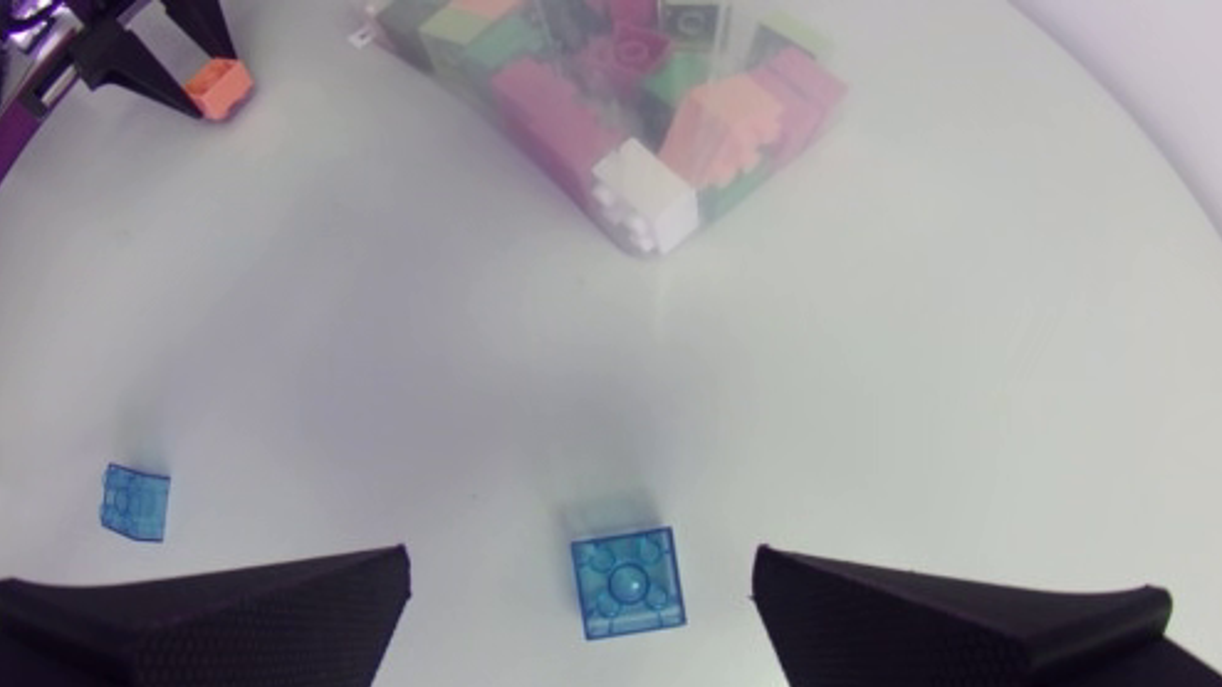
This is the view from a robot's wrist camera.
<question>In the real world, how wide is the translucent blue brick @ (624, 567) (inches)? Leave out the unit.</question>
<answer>1.2</answer>
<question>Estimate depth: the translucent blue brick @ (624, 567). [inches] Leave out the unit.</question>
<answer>6.6</answer>
